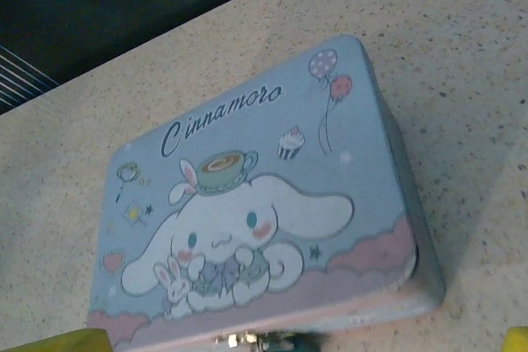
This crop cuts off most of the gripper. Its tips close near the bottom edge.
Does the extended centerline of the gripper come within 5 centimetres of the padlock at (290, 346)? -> No
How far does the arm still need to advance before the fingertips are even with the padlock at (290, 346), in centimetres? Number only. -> 7.3
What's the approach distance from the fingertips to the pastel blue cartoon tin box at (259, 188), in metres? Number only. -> 0.096
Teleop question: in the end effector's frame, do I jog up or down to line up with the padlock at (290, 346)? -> down
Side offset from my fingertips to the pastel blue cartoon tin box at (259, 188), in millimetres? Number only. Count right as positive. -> -20
